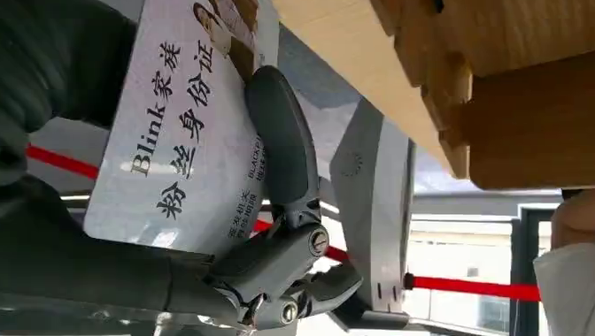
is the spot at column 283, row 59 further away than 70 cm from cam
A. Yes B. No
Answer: A
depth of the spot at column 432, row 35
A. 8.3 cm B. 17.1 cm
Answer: B
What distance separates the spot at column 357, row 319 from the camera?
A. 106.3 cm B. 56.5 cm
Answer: A
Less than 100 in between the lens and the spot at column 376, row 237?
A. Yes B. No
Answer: A
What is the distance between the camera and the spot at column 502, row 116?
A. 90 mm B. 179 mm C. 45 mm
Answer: B
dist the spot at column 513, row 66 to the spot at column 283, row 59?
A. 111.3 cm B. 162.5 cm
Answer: B
